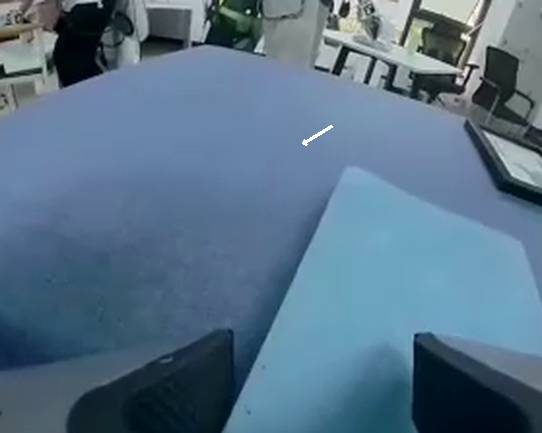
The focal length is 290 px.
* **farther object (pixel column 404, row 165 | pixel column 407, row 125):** pixel column 407, row 125
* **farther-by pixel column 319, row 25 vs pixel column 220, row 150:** 73.4 cm
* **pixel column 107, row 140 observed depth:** 22.4 cm
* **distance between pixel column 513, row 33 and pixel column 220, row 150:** 386.1 cm
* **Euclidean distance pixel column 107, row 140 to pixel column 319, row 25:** 103.9 cm
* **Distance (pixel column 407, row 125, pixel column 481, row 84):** 301.8 cm
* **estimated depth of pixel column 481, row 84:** 231.0 cm
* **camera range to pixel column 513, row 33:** 218.8 cm
